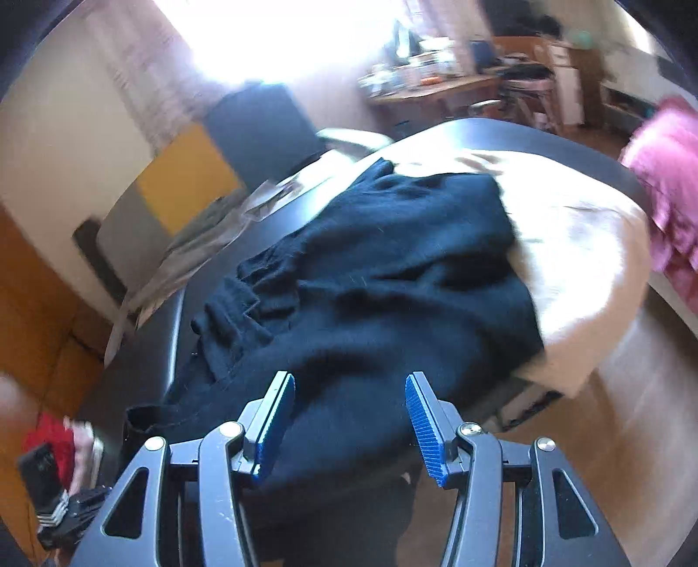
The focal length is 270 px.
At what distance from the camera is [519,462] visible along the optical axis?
0.056 metres

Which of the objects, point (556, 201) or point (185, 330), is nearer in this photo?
point (556, 201)

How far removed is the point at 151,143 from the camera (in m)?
0.812

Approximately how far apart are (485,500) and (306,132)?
123.7 cm

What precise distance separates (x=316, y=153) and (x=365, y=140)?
331 mm

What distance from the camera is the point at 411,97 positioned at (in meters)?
0.911

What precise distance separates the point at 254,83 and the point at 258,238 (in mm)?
882

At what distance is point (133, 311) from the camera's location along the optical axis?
906 millimetres

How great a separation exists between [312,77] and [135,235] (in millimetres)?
1189

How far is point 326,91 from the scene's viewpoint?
3.647 ft

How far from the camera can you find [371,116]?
127.1cm

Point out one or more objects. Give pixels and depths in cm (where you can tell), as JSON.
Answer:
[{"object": "dark chair", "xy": [262, 122], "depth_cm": 89.9}, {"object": "cluttered wooden desk", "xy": [436, 87], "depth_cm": 90.5}, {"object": "table", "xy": [144, 358], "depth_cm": 46.3}, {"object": "cream garment", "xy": [580, 244]}]

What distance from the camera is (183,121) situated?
0.812m

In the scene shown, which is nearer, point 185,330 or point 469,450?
point 469,450

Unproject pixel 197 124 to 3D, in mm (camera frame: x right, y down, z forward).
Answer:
(-637, -756, 808)

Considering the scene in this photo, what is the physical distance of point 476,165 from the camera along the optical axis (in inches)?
13.75

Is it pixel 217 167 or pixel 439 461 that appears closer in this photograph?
pixel 439 461

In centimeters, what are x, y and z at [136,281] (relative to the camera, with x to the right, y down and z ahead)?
(-104.3, -11.2, 101.2)
